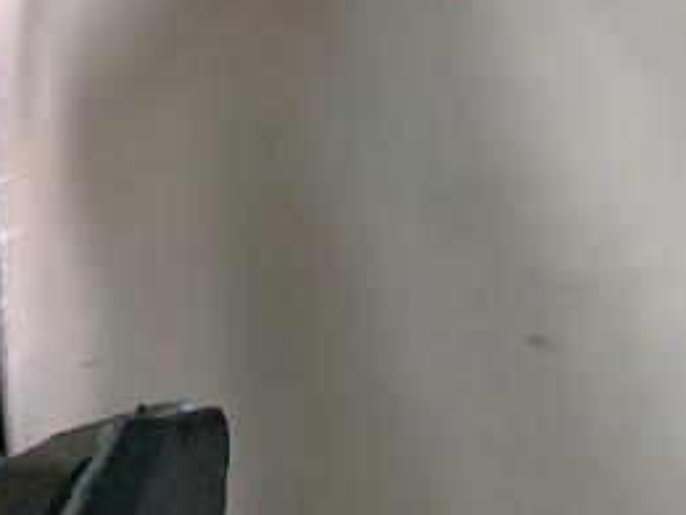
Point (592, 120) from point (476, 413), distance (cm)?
6.7 centimeters
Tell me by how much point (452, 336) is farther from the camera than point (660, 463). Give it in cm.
3.7 centimeters
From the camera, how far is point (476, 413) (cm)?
20.2 centimeters
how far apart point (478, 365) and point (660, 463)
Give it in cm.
4.4 centimeters
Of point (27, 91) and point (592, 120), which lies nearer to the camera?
Point (592, 120)
